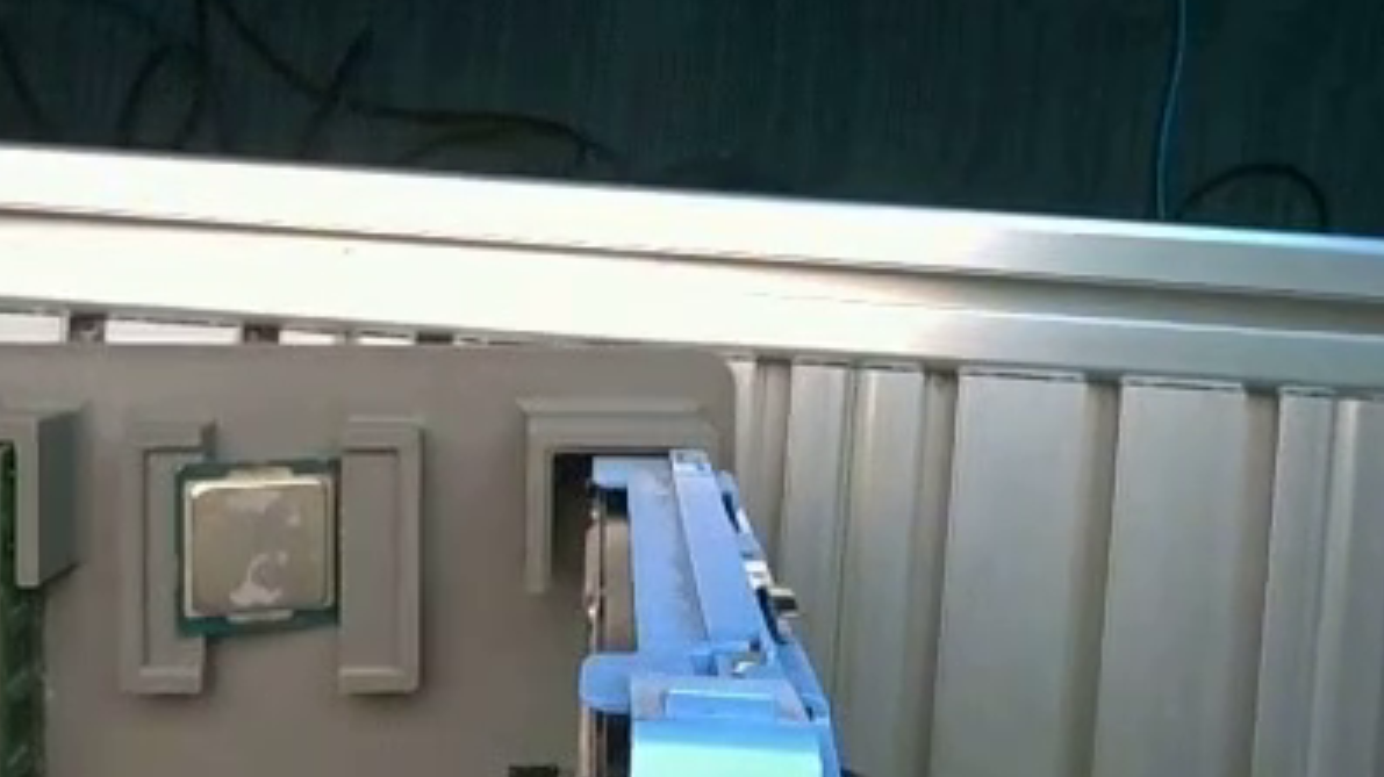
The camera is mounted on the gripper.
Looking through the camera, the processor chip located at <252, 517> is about 30.3 centimetres away.
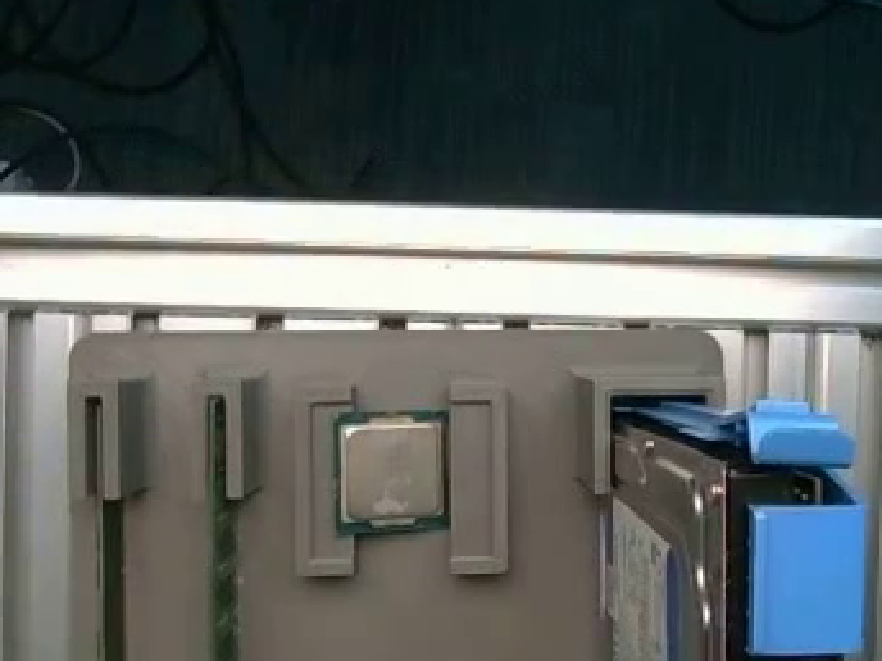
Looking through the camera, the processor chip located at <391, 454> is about 31.3 centimetres away.
